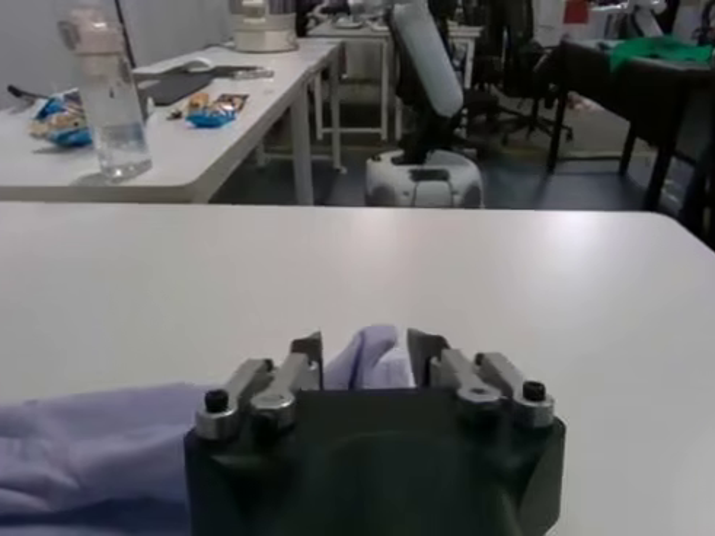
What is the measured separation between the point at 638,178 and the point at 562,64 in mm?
871

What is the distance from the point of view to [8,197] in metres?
0.66

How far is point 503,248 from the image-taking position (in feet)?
1.57

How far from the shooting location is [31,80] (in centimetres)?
214.0

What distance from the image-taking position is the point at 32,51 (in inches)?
84.54

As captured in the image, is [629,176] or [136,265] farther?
[629,176]

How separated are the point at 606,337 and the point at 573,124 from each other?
13.415 ft

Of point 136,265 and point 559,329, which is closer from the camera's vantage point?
point 559,329

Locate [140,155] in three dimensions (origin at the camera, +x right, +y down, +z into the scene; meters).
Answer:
(-0.303, -0.158, 0.688)

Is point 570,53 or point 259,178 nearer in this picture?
point 570,53

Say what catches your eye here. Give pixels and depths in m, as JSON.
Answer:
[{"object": "shirt", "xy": [35, 453], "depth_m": 0.268}]

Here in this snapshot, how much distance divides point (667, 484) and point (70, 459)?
1.038ft

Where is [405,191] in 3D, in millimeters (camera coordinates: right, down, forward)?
(219, -344, 2180)

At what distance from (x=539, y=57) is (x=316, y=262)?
353.9cm

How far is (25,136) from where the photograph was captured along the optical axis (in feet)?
2.91

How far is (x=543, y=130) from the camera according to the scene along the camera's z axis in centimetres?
357.9

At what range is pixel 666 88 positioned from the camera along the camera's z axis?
179.3cm

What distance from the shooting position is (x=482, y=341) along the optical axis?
0.35m
